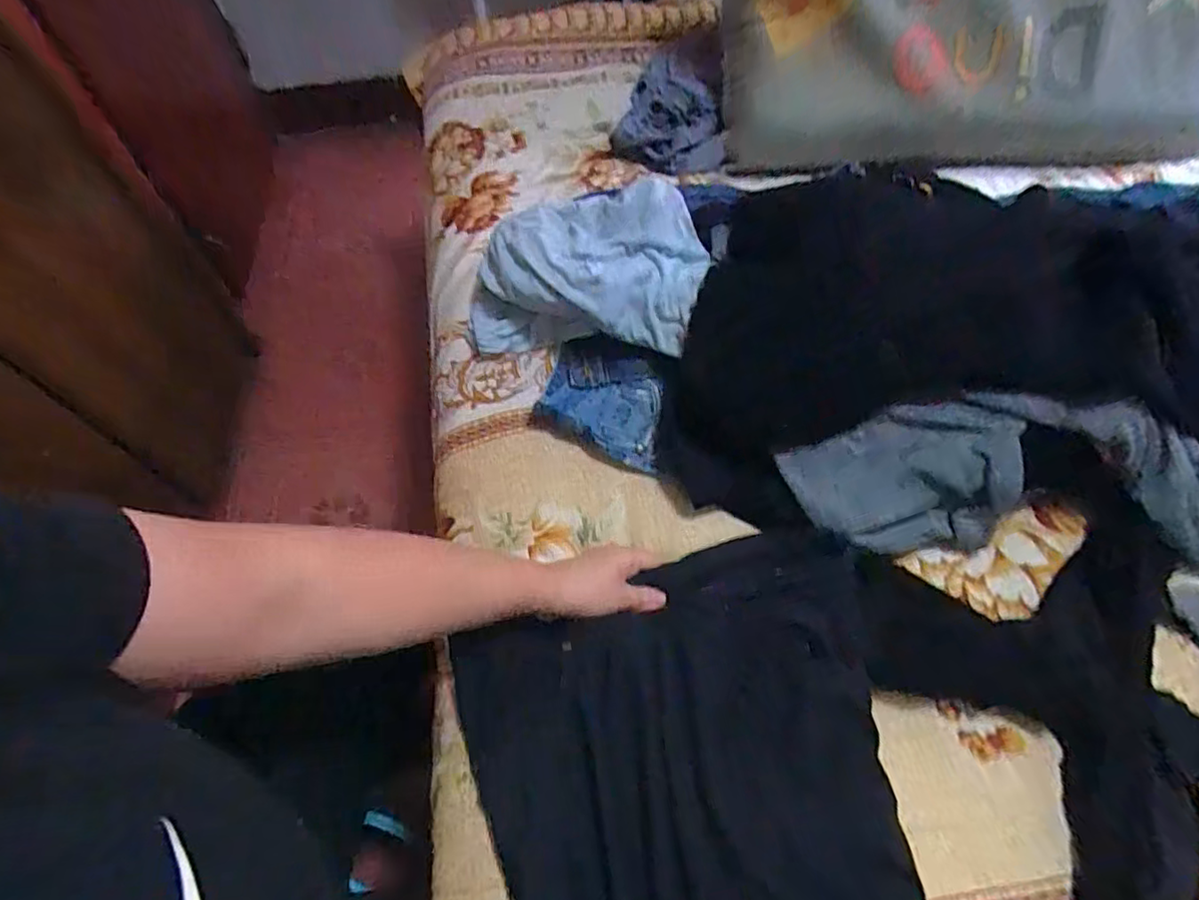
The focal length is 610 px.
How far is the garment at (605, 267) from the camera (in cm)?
63.6
